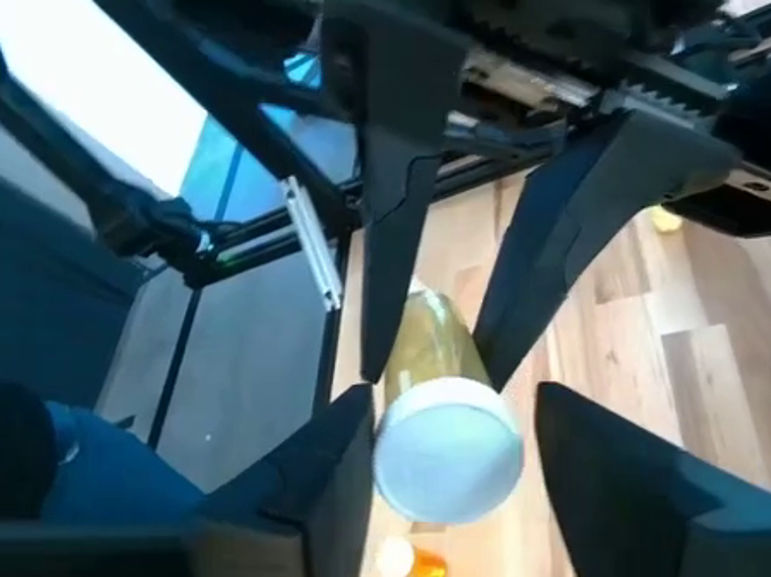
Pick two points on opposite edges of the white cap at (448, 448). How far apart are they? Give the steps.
Real size ≈ 2.8 cm
Endpoints: (442, 523), (454, 376)
Apparent size = √((454 - 442)² + (523 - 376)²) = 147 px
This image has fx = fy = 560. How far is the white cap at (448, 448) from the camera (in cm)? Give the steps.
Depth = focal length · real size / apparent size = 560 · 2.8 / 147 = 10.7 cm
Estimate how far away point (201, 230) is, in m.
0.759
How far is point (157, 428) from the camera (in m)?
2.031
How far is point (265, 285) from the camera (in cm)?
210.6
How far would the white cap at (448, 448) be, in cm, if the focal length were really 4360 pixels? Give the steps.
Depth = focal length · real size / apparent size = 4360 · 2.8 / 147 = 83.0 cm
